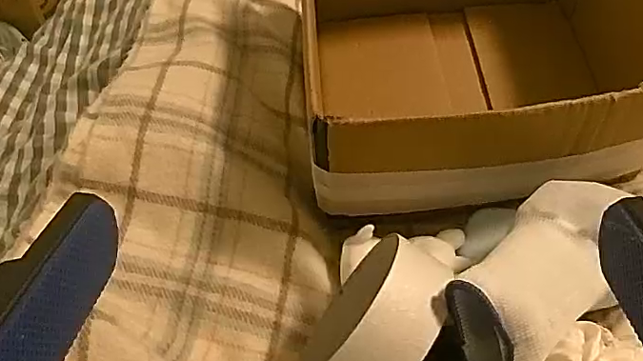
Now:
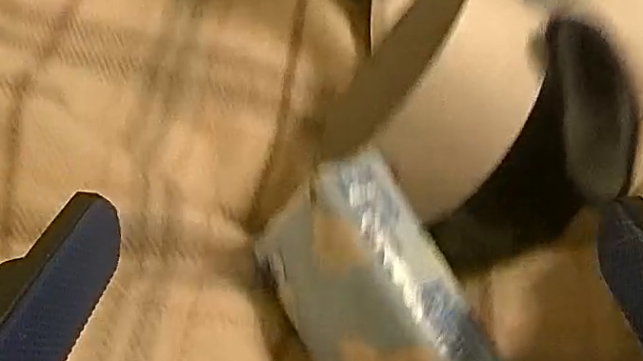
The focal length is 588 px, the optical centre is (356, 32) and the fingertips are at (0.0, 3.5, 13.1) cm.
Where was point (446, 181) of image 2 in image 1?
out of view
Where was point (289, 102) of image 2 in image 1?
[280, 323]
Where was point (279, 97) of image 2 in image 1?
[273, 320]
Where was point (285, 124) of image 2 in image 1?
[277, 339]
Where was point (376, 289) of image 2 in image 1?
out of view
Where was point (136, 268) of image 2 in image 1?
out of view
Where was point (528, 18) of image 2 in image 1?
[440, 277]
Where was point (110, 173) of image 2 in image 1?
out of view
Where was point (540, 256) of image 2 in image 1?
out of view
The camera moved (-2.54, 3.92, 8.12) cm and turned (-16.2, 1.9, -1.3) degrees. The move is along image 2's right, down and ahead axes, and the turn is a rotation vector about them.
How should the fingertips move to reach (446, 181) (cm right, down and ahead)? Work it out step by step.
In image 1: out of view, so can't triangulate
Estimated depth ~ 14.2 cm
Right of the camera = (x - centre x) * depth / focal length = (446 - 356) * 14.2 / 588 = 2.2 cm
Down from the camera = (y - centre y) * depth / focal length = (181 - 32) * 14.2 / 588 = 3.6 cm
Offset = (right, down, depth) - fingertips = (2.2, 3.6, 14.2) - (0.0, 3.5, 13.1) = (2.2, 0.1, 1.1) cm
Between the fingers? maybe
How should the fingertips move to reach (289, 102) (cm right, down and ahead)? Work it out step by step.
In image 1: (280, 323)
Lens distortion: too large to triangulate
Estimated depth ~ 22.3 cm
Right of the camera = (x - centre x) * depth / focal length = (289 - 356) * 22.3 / 588 = -2.5 cm
Down from the camera = (y - centre y) * depth / focal length = (102 - 32) * 22.3 / 588 = 2.7 cm
Offset = (right, down, depth) - fingertips = (-2.5, 2.7, 22.3) - (0.0, 3.5, 13.1) = (-2.5, -0.8, 9.2) cm
Between the fingers? no
